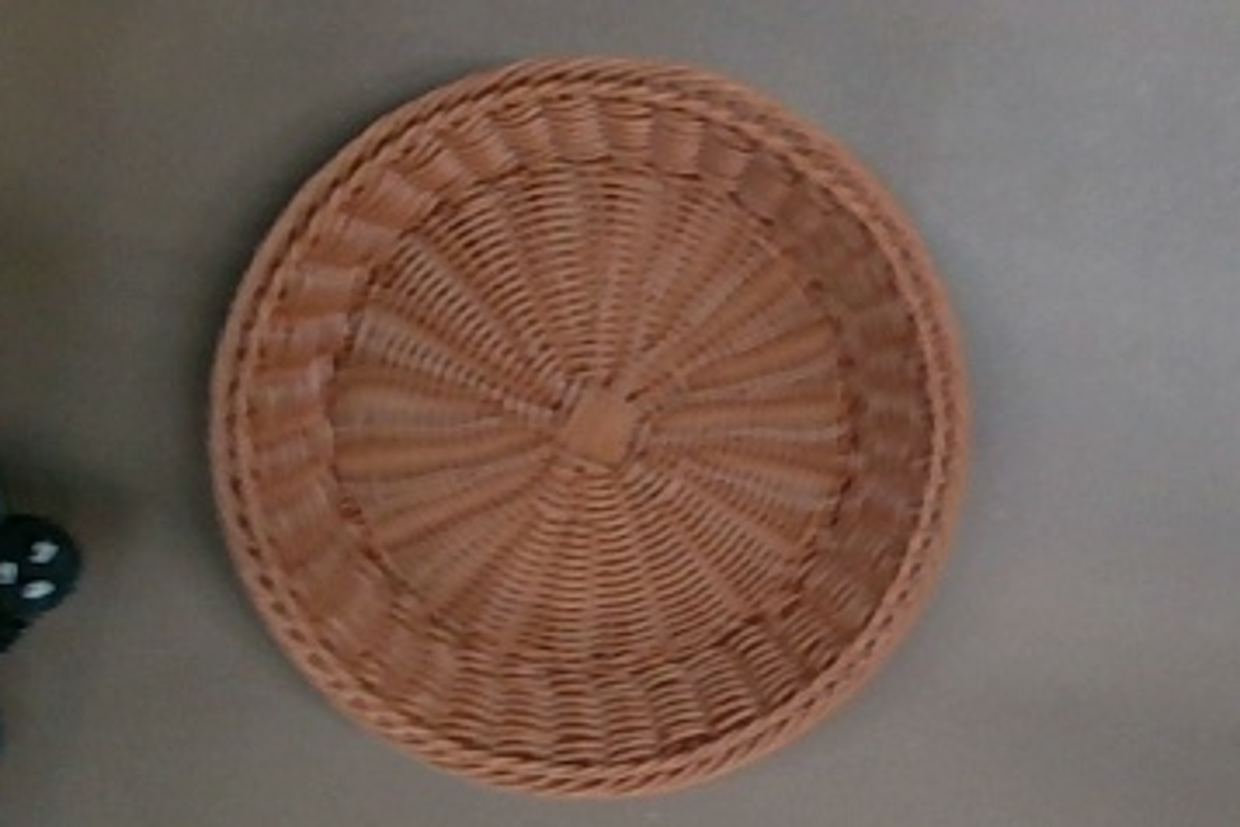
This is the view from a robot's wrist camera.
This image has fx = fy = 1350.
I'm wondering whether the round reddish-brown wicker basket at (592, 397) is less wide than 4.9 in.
No.
